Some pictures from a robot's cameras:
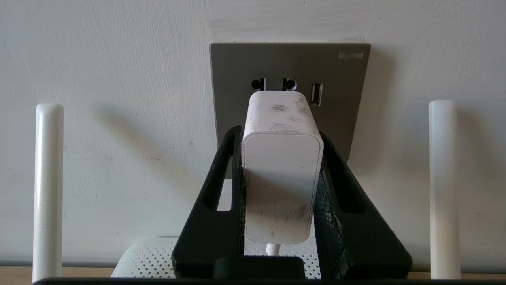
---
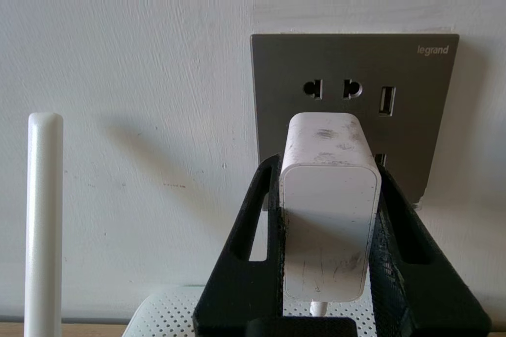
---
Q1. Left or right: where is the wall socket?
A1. Right

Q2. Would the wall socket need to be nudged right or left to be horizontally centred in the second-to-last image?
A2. Left

